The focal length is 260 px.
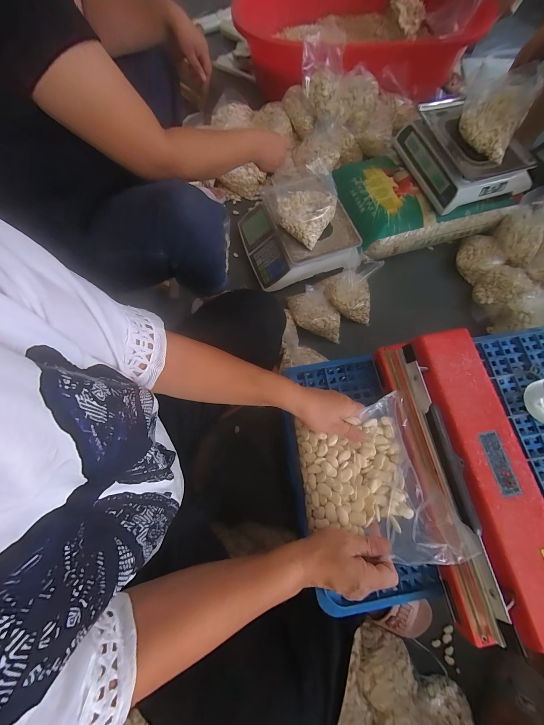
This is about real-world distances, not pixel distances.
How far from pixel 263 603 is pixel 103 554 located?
0.585 feet

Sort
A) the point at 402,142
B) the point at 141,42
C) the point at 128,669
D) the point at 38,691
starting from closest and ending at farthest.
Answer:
the point at 38,691 < the point at 128,669 < the point at 141,42 < the point at 402,142

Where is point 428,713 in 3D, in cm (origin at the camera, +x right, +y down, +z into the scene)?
(33.1, 74.2, 50.0)

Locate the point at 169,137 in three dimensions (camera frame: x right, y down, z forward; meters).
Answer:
(-0.178, -0.393, 0.476)

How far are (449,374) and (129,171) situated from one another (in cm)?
66.7

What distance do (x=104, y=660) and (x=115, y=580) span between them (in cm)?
7.2

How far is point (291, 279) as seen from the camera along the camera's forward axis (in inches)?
34.07

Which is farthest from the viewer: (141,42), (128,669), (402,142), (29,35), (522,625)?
(402,142)

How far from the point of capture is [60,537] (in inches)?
7.75

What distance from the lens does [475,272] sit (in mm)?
865

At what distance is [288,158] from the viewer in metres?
0.959

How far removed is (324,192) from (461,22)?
109.3 centimetres

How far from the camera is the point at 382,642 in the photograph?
0.529 m

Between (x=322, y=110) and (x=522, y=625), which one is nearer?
(x=522, y=625)

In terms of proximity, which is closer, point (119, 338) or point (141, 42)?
point (119, 338)

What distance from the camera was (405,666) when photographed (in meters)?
0.515

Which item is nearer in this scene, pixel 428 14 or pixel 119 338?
pixel 119 338

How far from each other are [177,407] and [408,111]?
4.535 ft

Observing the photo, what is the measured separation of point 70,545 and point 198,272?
46.9 cm

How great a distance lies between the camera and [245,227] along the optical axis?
96.0cm

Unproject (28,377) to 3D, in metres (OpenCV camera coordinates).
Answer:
(-0.156, 0.011, 0.172)

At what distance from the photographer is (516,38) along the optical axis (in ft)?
4.239

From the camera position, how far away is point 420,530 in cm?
30.9
